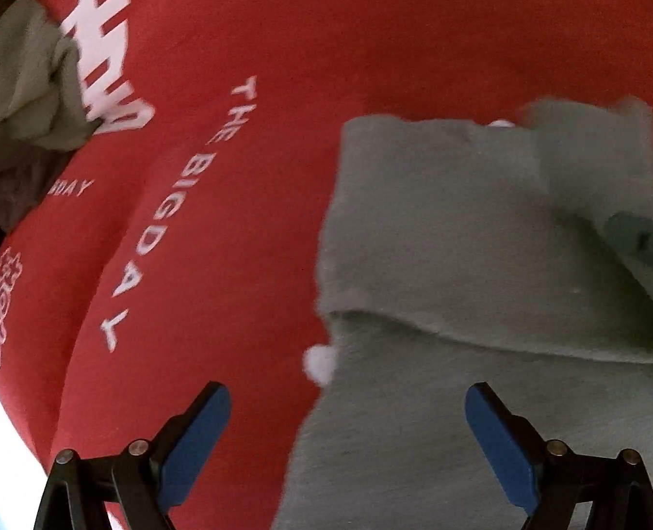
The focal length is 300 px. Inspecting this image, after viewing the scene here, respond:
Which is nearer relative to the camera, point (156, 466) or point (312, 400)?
point (156, 466)

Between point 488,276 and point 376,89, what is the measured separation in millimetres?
182

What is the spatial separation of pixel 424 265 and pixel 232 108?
27.6 centimetres

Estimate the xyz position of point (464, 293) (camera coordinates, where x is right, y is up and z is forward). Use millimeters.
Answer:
(67, -13, 135)

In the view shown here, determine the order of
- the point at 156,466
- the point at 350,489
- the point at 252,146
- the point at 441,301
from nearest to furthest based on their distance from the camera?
the point at 156,466 → the point at 350,489 → the point at 441,301 → the point at 252,146

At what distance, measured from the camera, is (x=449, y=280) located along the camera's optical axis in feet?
0.45

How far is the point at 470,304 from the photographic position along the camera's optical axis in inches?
5.21

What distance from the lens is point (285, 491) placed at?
0.357ft

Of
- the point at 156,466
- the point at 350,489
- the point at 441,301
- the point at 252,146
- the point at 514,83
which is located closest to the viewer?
the point at 156,466

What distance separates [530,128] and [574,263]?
4.95 inches

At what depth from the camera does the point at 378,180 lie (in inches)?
6.67

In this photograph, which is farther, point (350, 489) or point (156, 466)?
point (350, 489)

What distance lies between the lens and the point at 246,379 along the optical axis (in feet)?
0.48

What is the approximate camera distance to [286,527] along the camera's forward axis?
0.10m

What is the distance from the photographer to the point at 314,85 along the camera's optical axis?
24.1cm

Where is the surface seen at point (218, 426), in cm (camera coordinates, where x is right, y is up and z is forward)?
(-4.3, -6.1, 9.8)

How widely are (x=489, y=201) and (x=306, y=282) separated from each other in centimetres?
12.0

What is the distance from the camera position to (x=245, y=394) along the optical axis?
0.471 feet

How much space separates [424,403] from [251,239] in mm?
142

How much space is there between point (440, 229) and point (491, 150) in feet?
0.30

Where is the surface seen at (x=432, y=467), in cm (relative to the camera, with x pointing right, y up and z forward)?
(4.6, -8.8, 10.3)

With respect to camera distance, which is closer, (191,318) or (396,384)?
(396,384)

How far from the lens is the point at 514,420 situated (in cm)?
6.5
